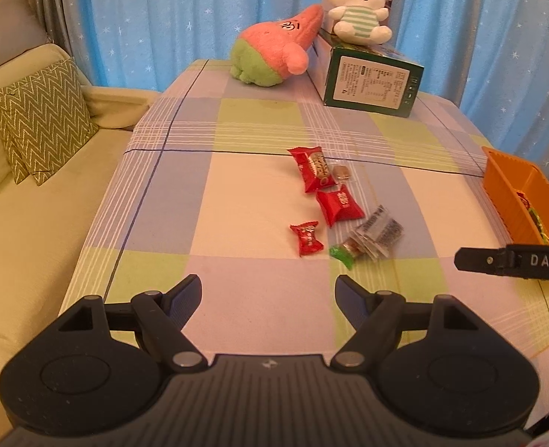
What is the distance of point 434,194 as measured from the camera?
1.246 feet

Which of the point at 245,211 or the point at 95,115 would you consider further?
the point at 95,115

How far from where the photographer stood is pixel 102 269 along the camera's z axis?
24.9cm

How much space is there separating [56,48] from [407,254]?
143.6cm

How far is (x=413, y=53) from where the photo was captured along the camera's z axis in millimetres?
701

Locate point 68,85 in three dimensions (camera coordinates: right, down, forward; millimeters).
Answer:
(-794, -521, 751)

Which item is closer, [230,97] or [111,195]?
[111,195]

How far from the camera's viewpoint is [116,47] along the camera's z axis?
872 mm

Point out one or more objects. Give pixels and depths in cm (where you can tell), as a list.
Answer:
- small red candy (307, 238): 28.4 cm
- longer red bar (313, 168): 33.8 cm
- clear printed packet (383, 233)
- tiny brown sweet (342, 172): 37.1 cm
- red pouch (339, 204): 30.4 cm
- green-ended candy (345, 252): 28.5 cm

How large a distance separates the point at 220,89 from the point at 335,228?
0.392m

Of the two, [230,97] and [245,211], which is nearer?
[245,211]

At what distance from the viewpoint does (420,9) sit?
0.578 m

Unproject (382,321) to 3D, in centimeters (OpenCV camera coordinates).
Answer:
(3.4, 3.1, 7.9)

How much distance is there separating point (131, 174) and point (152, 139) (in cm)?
8.2

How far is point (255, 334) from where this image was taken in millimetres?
232

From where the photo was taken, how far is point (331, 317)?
0.248m

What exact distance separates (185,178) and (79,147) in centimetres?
87.5

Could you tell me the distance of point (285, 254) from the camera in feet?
0.948
